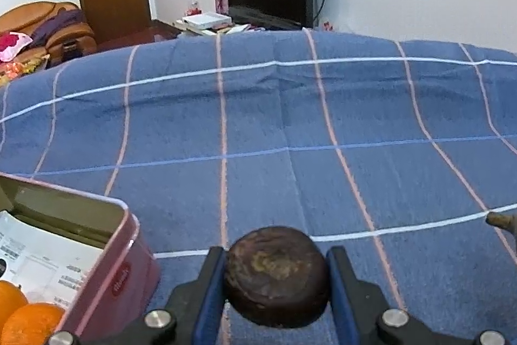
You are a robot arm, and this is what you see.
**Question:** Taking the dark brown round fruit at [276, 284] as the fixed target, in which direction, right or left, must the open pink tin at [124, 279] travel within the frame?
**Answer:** right

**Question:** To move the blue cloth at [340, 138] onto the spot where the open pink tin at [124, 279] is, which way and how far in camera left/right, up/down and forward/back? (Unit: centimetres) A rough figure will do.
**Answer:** left: 12 cm, down: 8 cm, back: 14 cm

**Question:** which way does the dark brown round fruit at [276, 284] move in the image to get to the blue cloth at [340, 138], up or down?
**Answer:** up

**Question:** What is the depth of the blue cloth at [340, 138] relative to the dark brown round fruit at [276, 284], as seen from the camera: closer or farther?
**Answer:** farther

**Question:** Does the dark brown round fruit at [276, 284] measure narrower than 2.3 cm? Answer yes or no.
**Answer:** no

